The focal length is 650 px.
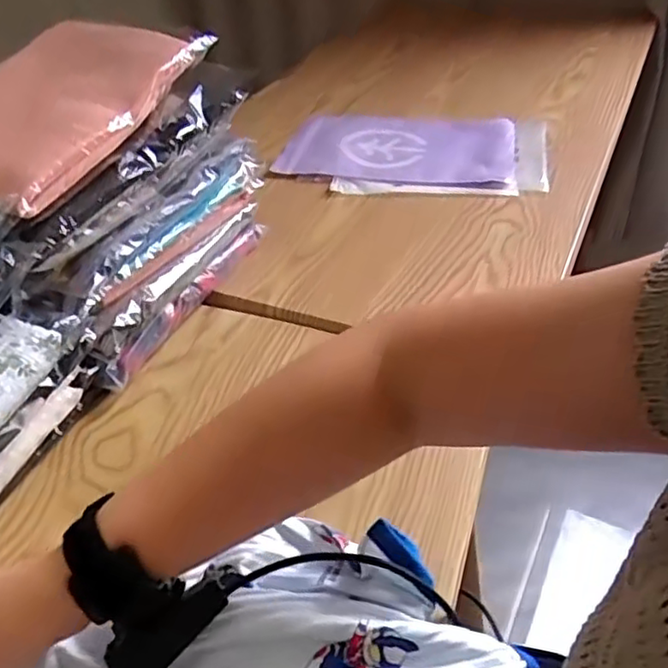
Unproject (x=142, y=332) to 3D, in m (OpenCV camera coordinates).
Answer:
(-0.170, -0.001, 0.578)

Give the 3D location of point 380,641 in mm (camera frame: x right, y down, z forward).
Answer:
(28, 182, 385)

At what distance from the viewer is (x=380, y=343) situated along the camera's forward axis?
1.087 feet

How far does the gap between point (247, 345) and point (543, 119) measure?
64.9cm

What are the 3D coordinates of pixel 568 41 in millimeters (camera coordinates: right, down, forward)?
(488, -609, 1360)

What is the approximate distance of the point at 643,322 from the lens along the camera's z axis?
259mm

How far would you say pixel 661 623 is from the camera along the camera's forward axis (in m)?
0.242

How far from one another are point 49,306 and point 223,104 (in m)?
0.254

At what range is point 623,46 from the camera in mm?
1300

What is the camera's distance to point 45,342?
469 millimetres

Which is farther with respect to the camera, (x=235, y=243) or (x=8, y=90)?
(x=235, y=243)

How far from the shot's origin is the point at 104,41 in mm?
572

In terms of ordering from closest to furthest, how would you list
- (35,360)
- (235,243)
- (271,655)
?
(271,655) < (35,360) < (235,243)

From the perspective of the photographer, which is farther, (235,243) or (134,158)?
(235,243)

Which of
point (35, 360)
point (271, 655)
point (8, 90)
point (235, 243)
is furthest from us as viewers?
point (235, 243)

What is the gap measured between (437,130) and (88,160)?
0.606m

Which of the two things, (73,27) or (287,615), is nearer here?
(287,615)

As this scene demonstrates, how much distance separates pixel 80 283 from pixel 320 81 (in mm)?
925

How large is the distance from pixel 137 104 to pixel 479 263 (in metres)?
0.382

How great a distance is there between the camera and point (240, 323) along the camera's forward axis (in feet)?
2.131

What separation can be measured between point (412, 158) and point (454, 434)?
2.062 ft

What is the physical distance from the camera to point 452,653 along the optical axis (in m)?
0.391

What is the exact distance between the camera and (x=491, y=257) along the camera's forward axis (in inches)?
28.53
